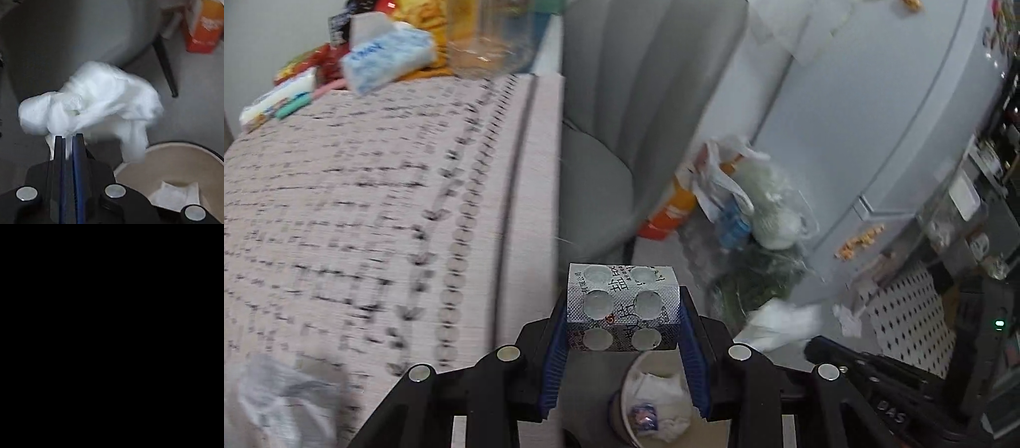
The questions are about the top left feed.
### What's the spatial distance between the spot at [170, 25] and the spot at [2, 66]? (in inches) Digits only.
35.2

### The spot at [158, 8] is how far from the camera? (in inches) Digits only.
22.1

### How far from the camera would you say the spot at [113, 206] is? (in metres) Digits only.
0.078

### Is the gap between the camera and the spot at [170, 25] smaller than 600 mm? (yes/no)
No

